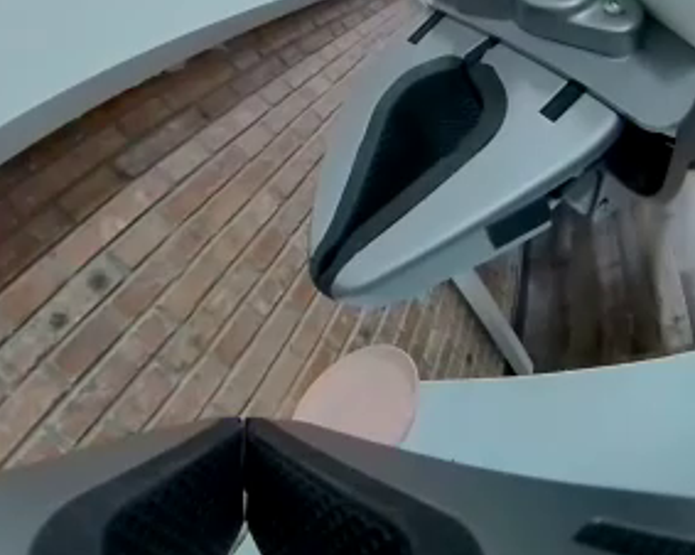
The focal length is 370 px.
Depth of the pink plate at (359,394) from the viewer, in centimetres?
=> Somewhere near 72.1 centimetres.
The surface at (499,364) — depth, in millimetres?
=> Around 1441 millimetres.
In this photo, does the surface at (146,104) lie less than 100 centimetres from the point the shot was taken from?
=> yes
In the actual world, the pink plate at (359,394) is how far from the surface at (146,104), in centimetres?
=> Roughly 74.3 centimetres in a straight line.
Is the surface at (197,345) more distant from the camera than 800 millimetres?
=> no
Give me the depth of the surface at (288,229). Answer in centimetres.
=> Estimated at 84.5 centimetres.
